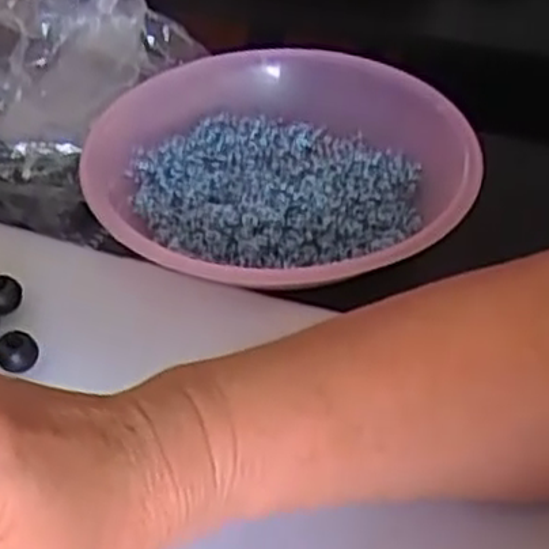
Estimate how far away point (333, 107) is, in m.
0.450
